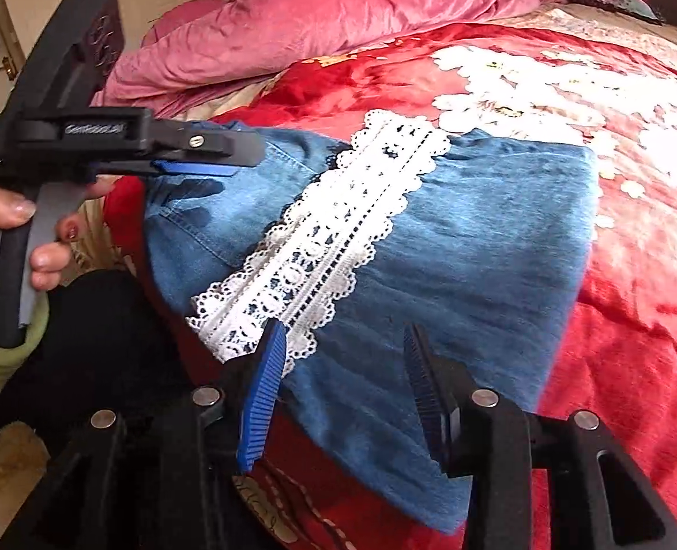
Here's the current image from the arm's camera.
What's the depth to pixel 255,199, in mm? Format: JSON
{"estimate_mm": 259}
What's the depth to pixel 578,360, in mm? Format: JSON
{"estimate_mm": 141}
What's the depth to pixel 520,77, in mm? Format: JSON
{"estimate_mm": 322}
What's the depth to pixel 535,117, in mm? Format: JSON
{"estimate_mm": 266}
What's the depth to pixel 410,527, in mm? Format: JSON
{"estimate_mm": 128}
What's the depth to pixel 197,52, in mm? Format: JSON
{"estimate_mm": 453}
